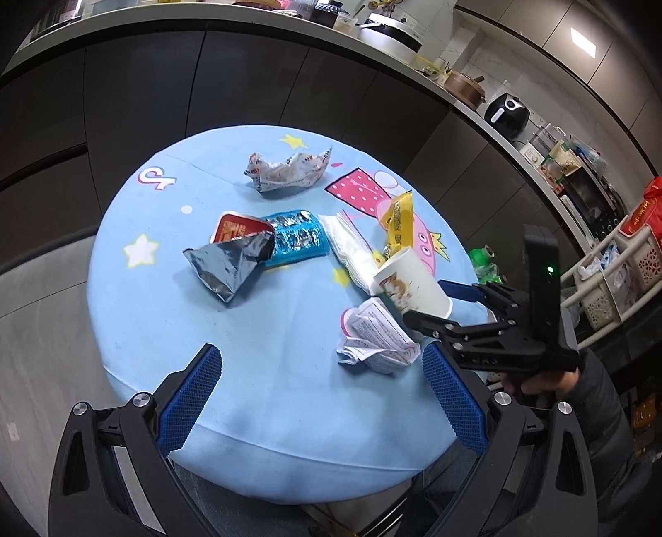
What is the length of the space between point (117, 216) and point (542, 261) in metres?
0.390

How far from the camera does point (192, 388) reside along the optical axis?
80mm

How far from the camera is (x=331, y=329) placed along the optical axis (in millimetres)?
238

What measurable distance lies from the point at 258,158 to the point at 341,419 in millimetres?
290

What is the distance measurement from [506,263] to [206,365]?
1.565m

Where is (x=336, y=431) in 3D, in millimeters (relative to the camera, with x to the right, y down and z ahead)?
(5, 135, 180)

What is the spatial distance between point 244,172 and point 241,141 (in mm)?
117

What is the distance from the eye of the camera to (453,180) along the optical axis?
53.87 inches

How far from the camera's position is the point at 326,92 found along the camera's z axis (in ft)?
2.601

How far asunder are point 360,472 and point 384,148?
1.432 m

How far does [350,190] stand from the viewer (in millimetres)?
392

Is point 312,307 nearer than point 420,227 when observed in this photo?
Yes

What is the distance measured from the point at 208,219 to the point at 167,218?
0.048m

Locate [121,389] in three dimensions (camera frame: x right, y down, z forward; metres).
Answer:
(-0.157, 0.090, 0.126)

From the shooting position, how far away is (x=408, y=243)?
0.984 ft

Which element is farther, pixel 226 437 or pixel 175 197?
pixel 175 197

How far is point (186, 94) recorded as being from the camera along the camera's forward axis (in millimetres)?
521

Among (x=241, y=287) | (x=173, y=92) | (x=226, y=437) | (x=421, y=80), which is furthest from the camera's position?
(x=421, y=80)

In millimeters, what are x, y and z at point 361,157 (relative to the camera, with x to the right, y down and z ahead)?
(64, -229, 486)

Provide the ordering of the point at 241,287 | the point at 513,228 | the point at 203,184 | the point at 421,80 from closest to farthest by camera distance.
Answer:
1. the point at 241,287
2. the point at 203,184
3. the point at 421,80
4. the point at 513,228

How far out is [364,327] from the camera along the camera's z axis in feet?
0.753

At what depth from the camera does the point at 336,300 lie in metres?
0.260

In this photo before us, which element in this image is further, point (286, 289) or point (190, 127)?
point (190, 127)
